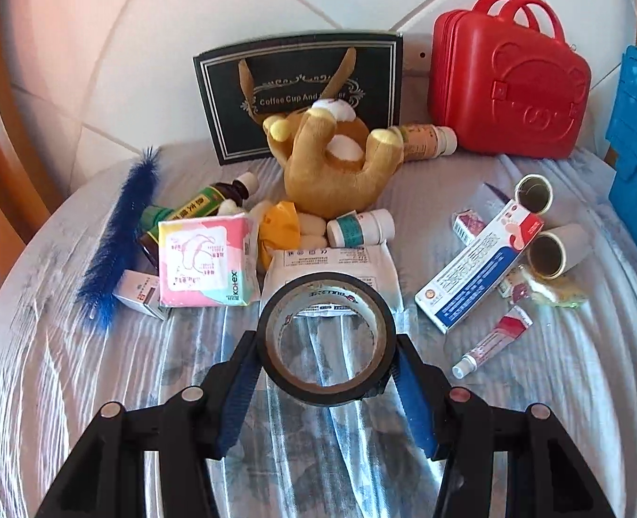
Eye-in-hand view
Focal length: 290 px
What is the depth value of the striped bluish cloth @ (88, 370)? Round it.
8 inches.

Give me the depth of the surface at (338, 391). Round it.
4 inches.

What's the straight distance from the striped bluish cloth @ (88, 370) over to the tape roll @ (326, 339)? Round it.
9 inches.

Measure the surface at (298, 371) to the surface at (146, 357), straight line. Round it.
5 inches.

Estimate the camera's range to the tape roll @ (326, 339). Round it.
9 inches.

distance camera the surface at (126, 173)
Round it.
18 inches.

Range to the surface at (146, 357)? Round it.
8 inches.

